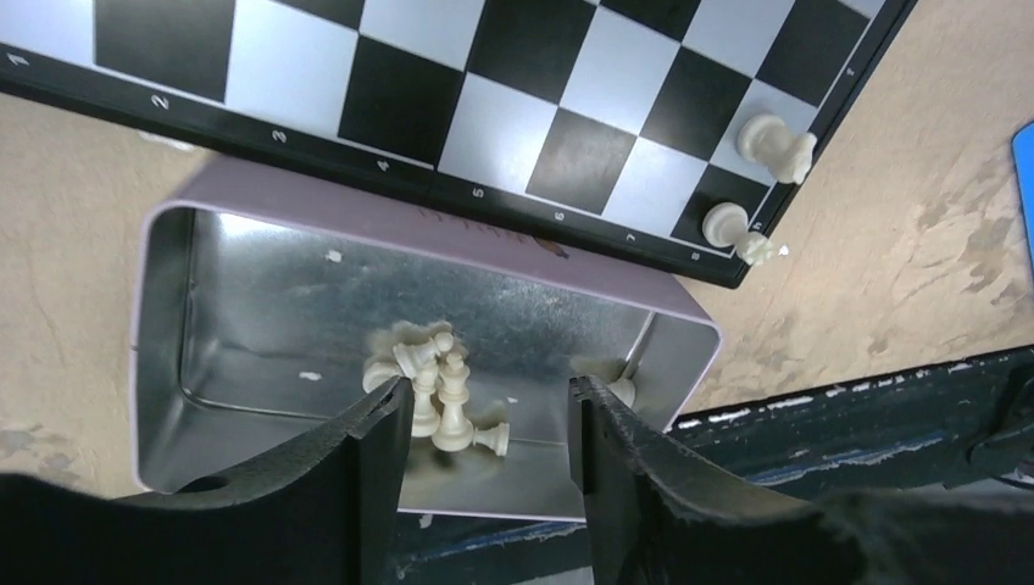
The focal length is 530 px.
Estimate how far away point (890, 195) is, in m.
0.243
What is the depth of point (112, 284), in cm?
18.8
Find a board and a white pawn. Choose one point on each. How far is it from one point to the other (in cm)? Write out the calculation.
Board: at (540, 116), depth ≈ 17.3 cm
White pawn: at (770, 145), depth ≈ 18.2 cm
Difference in the image plane ≈ 8.0 cm
Depth difference = 18.2 − 17.3 = 0.9 cm
Distance = √(difference in the image plane² + depth difference²) = √(8.0² + 0.9²) = 8.1 cm
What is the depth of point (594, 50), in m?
0.165
